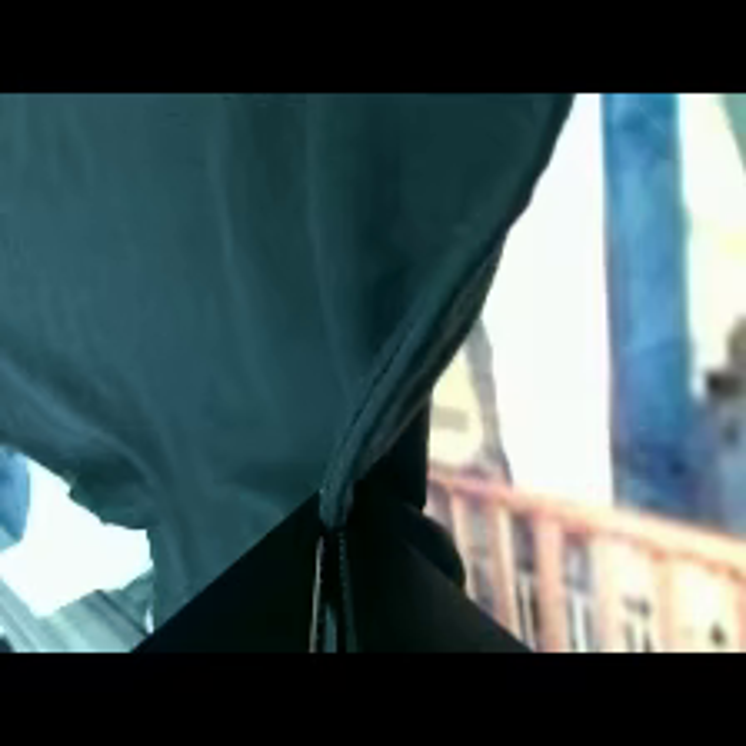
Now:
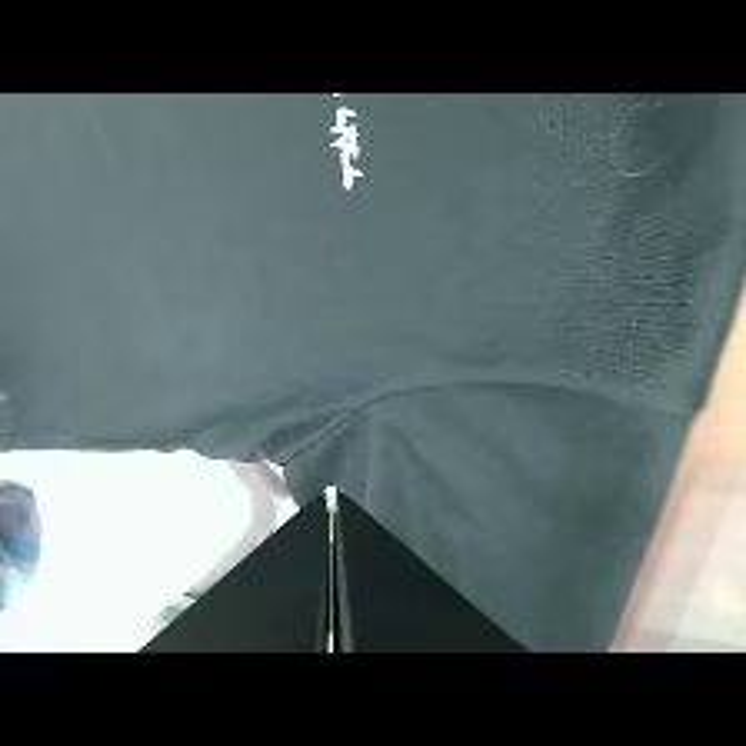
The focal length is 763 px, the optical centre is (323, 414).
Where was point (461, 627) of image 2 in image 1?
on the gripper
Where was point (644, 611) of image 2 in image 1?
out of view
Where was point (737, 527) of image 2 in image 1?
out of view
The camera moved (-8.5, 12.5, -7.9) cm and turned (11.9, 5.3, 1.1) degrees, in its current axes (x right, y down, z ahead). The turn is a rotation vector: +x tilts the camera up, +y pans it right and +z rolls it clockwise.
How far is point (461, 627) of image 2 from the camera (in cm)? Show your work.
Same point in image 1: it moves with the camera, so can't triangulate
Depth by eye ≈ 10.5 cm
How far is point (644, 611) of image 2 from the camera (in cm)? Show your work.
Same point in image 1: out of view, so can't triangulate
Depth by eye ≈ 28.8 cm
